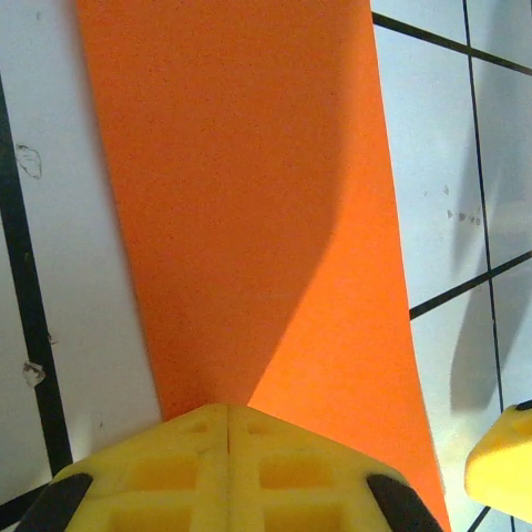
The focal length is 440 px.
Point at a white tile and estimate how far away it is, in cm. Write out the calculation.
Position in the image: (423, 77)
Edge pixels: (420, 41), (451, 286)
Apparent size = √((451 − 420)² + (286 − 41)²) = 247 px
Physical size ≈ 9.4 cm
Distance from the camera = focal length × physical size / apparent size = 440 × 9.4 / 247 = 16.7 cm
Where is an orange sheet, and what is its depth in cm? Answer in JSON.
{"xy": [242, 110], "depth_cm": 10.3}
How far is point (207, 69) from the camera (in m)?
0.097
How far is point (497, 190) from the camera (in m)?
0.208
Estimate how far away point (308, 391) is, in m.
0.116
